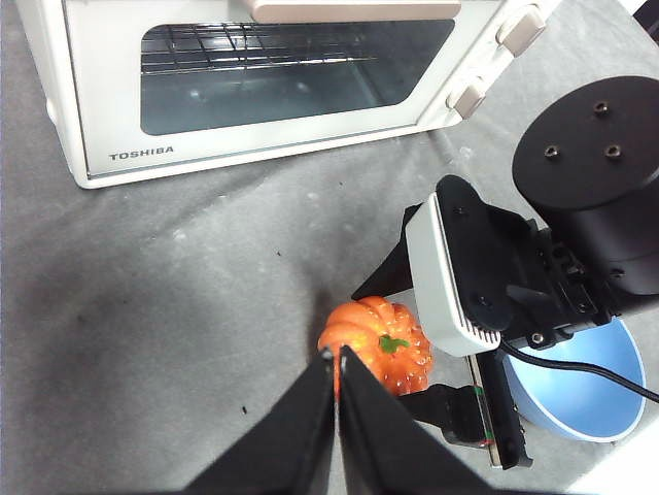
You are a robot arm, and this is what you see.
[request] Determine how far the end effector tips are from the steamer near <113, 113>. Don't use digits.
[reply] Two hundred twenty-five millimetres
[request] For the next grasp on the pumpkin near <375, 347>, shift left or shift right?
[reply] Right
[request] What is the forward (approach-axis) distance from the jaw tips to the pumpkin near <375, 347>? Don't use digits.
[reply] One hundred fifty-three millimetres
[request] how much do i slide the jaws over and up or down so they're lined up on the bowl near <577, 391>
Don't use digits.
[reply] Right two hundred six millimetres, then down one hundred eighty-seven millimetres
